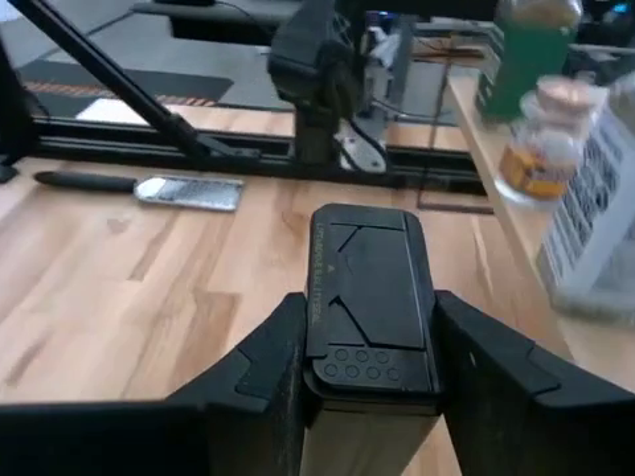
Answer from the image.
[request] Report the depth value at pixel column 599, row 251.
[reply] Around 148mm
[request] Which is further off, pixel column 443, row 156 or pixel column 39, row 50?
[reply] Pixel column 39, row 50
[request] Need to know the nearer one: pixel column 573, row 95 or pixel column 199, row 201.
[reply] Pixel column 573, row 95
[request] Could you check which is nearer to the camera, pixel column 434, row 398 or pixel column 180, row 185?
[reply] Pixel column 434, row 398
